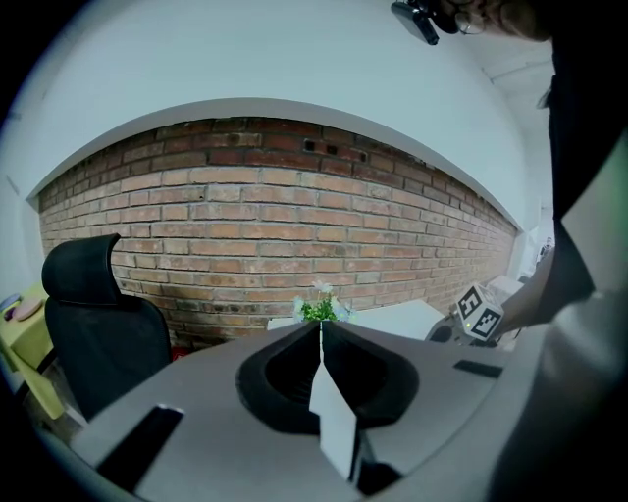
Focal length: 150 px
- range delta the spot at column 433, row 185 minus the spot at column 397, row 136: 21.1 cm
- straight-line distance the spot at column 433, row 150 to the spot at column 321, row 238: 51.9 cm
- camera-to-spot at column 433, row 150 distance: 38.0 cm
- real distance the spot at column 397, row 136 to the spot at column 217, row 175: 58.4 cm
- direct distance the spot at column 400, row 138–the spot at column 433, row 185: 36.2 cm
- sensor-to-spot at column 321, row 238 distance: 51.5 cm
